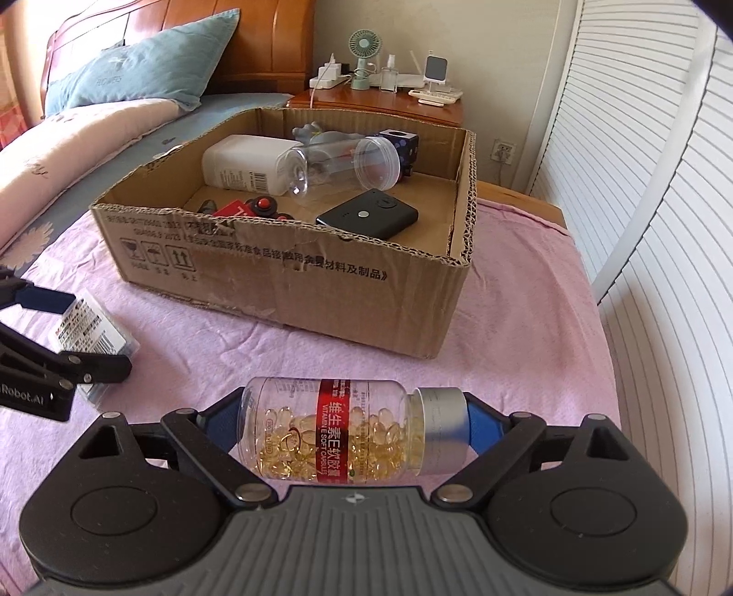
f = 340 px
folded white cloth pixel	folded white cloth not visible
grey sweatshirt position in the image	no grey sweatshirt in this image
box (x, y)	(321, 284)
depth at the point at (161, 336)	20.9cm
